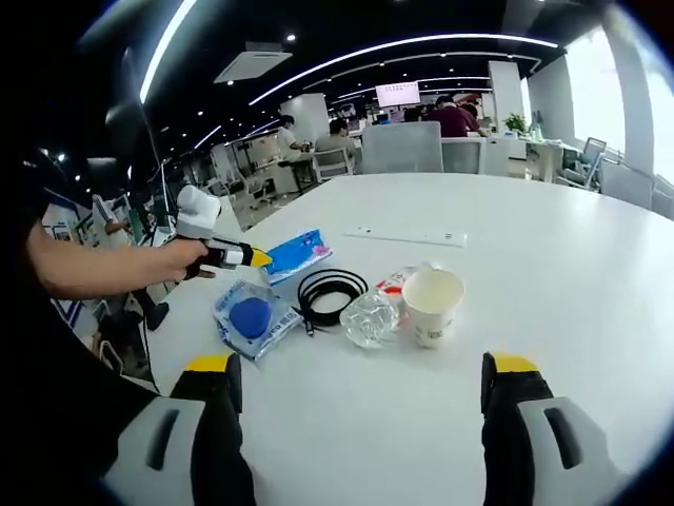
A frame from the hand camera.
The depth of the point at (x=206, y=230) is 0.267 meters.
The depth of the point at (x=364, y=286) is 0.396 meters.
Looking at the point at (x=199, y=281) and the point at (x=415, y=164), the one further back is the point at (x=415, y=164).
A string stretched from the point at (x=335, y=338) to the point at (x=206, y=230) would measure 0.249 meters.
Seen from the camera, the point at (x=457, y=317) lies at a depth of 0.296 meters.
